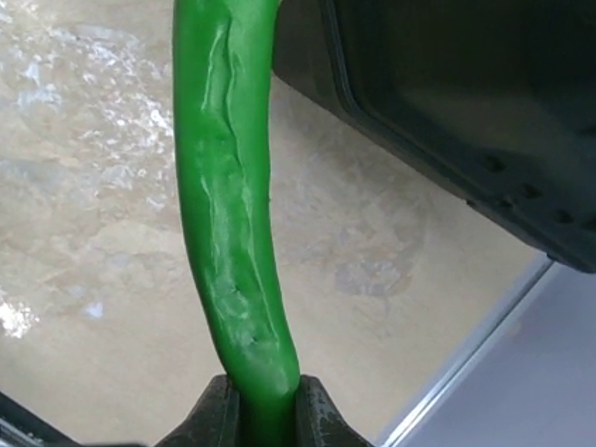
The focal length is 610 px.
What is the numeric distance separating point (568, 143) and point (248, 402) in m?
0.12

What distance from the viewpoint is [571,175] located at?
206mm

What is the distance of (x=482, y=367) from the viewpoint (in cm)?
46.5

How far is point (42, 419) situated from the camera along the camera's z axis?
31.7 cm

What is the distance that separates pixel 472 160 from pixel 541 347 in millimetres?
278

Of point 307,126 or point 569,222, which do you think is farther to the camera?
point 307,126

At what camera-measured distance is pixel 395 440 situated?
0.43 meters

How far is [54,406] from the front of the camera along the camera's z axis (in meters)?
0.32

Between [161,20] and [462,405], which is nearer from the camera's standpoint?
[161,20]

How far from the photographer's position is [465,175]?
9.47 inches

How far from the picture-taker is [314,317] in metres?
0.37

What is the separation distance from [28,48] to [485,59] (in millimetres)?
203

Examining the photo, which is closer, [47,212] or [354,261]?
[47,212]

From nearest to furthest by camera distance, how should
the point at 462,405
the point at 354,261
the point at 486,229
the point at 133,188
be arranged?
the point at 133,188, the point at 354,261, the point at 486,229, the point at 462,405

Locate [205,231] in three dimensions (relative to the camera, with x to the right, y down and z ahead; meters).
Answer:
(-0.019, 0.002, 0.125)

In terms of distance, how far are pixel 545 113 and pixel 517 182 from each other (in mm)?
75

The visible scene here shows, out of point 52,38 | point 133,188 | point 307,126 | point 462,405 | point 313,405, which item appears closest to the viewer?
point 313,405

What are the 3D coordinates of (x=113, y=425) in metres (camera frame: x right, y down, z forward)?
(-0.103, 0.112, 0.334)

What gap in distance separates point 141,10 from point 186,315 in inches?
6.29

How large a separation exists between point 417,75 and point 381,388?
0.27m

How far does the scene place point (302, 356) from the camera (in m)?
0.38

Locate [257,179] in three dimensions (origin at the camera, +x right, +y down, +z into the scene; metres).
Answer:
(-0.009, -0.009, 0.128)

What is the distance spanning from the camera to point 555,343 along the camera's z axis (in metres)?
0.45
